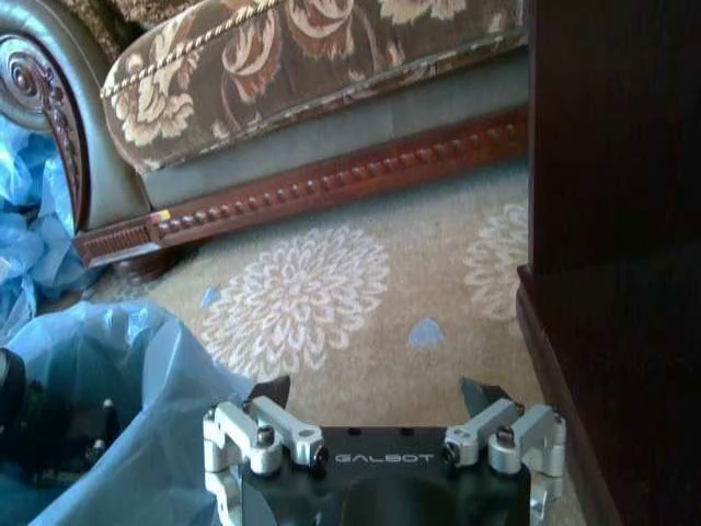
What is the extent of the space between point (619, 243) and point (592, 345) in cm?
14.8

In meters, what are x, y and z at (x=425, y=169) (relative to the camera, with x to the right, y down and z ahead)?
(0.170, -0.178, 0.849)

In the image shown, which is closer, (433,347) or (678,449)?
(678,449)

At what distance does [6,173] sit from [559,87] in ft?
5.263

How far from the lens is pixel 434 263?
0.760 metres

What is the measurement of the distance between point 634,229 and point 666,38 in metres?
0.182

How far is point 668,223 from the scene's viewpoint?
48.1 cm

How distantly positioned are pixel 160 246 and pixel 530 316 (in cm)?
93.8

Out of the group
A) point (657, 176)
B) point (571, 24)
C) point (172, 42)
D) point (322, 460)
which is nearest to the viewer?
point (322, 460)

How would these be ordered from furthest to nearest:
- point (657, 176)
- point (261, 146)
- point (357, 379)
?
1. point (261, 146)
2. point (357, 379)
3. point (657, 176)

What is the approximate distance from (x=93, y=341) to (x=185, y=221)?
0.675m

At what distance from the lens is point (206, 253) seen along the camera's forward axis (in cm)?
110.9

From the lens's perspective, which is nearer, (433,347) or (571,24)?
(571,24)

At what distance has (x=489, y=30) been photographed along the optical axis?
0.656 meters

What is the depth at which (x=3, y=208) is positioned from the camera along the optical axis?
3.723ft

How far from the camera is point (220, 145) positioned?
2.633 ft

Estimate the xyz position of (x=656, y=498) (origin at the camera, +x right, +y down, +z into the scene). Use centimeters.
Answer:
(26.3, 14.9, 30.7)

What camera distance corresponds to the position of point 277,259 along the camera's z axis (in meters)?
0.958

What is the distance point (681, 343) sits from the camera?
39.9 cm

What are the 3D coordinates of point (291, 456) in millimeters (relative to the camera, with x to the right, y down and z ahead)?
(-22, 50, 125)

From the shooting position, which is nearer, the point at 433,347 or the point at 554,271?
the point at 554,271

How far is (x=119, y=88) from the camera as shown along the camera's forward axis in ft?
2.554

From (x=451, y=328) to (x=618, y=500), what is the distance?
32.3 centimetres
